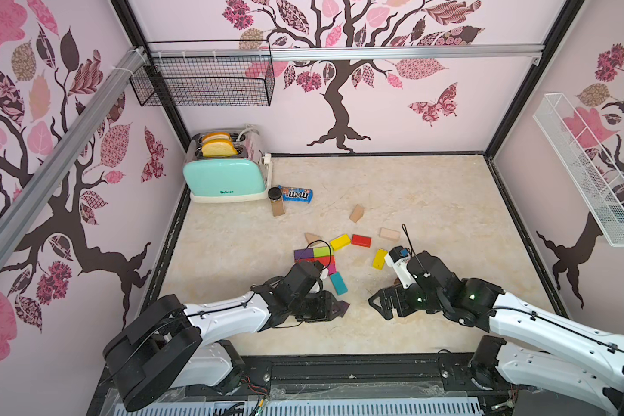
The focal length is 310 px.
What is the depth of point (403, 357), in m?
0.79
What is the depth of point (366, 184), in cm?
114.9
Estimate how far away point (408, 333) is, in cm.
82.0
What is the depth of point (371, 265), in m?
0.94
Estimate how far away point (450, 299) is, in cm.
59.8
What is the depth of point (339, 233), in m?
1.00
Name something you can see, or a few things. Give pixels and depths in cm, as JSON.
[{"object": "red block", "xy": [358, 240], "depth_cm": 98.5}, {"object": "white slotted cable duct", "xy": [467, 405], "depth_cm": 71.6}, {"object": "mint green toaster", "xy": [223, 165], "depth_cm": 97.6}, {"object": "blue candy bag", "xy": [291, 194], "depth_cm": 110.0}]
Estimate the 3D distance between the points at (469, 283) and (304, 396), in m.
0.46
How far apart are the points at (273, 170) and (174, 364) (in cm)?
80.1
